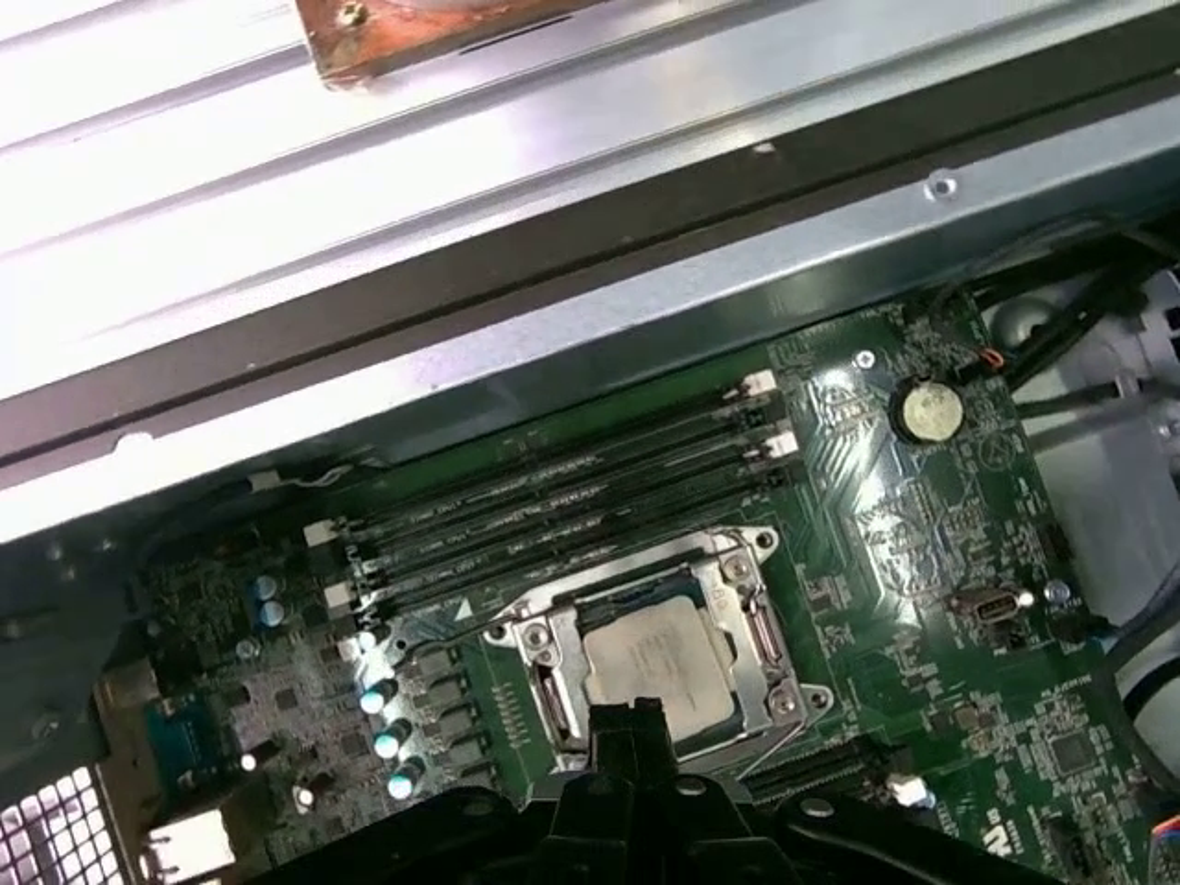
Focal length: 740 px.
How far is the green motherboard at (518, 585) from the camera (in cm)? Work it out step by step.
Actual size: about 31.3 cm
Opposite edges: (150, 580), (1079, 594)
Size in the image = sqrt((1079 - 150)^2 + (594 - 580)^2) = 929 px
Depth = focal length * actual size / size in the image = 740 * 31.3 / 929 = 24.9 cm
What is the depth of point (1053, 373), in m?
0.264
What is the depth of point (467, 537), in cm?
24.4
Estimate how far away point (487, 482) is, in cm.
24.4
